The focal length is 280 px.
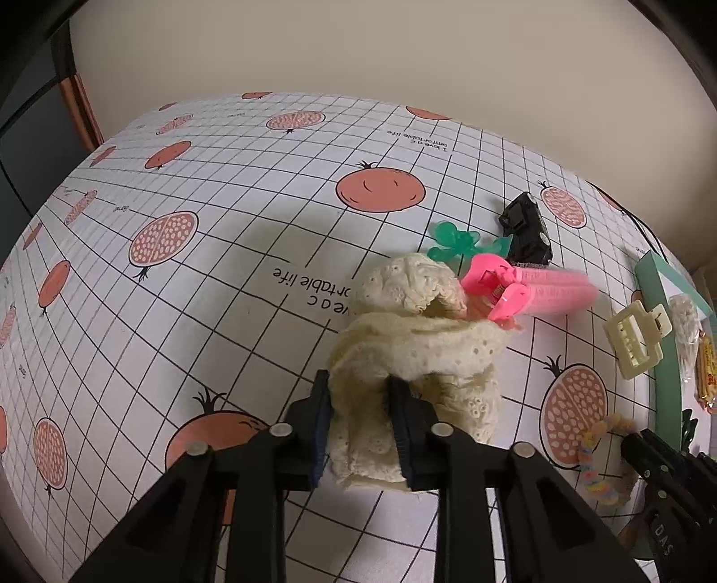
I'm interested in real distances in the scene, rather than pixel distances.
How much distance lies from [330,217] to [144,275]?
14.7 cm

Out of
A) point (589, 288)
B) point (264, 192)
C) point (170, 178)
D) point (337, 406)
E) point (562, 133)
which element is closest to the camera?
point (337, 406)

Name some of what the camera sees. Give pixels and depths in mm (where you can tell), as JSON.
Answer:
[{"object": "tablecloth", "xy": [224, 278], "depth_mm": 158}, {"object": "lace scrunchie", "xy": [417, 341]}, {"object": "leaf clip", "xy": [453, 240], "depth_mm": 164}]

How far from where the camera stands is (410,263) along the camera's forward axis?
122 mm

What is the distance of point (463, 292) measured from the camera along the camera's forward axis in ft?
0.391

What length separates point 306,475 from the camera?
64 mm

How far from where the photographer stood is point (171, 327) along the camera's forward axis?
0.141 metres

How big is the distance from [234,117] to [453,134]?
0.296 m

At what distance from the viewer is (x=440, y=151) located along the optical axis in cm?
23.9

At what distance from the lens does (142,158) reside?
258 mm

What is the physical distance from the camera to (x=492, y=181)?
21.8cm

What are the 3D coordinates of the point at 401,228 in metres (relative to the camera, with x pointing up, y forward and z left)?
(0.054, 0.181, -0.030)

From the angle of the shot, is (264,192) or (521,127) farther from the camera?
(521,127)

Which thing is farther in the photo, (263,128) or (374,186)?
(263,128)

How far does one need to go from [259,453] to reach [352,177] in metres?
0.206

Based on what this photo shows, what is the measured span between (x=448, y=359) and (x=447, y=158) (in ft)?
0.725

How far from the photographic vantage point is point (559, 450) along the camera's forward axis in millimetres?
109

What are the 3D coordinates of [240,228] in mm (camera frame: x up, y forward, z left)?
(57, 179, 84)
